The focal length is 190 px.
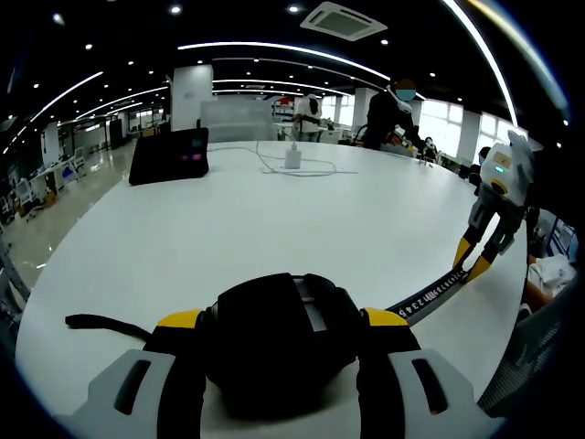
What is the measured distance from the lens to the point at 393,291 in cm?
18.4

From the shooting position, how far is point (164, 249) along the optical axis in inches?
8.53

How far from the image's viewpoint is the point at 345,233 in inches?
10.99

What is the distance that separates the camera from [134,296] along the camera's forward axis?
14.6 cm

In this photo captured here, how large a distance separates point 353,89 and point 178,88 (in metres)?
5.57

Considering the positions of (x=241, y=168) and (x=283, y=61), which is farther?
(x=283, y=61)

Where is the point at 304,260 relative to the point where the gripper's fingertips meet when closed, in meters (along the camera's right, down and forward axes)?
(0.018, -0.013, 0.110)

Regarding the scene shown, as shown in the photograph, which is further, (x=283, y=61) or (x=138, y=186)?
(x=283, y=61)

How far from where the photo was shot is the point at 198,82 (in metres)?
3.64

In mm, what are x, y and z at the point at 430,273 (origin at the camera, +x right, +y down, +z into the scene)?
(198, 71, 205)

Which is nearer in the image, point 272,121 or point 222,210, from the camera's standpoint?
point 222,210

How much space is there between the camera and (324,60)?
3.75 meters

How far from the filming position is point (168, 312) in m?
0.14

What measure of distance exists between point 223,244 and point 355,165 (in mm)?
615

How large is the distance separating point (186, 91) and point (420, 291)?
5565 mm

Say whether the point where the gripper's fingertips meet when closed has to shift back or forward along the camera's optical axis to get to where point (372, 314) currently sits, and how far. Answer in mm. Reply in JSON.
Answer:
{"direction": "back", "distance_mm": 32}

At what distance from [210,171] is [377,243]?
0.46 meters

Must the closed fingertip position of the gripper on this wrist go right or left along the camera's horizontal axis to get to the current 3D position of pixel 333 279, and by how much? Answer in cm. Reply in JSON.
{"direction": "right", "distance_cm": 4.7}

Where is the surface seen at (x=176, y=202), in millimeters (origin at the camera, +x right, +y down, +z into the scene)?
(-212, -38, 329)

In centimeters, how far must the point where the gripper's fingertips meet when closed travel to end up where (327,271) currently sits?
10.5

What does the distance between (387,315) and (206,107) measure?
1.27 meters

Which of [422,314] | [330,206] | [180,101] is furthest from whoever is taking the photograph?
[180,101]

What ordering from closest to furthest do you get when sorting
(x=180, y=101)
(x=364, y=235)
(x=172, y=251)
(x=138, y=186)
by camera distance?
1. (x=172, y=251)
2. (x=364, y=235)
3. (x=138, y=186)
4. (x=180, y=101)

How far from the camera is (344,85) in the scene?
533.6 cm

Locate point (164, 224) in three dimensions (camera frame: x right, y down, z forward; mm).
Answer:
(-194, 4, 264)

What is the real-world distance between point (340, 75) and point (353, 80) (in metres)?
0.62

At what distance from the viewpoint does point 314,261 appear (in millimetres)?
224
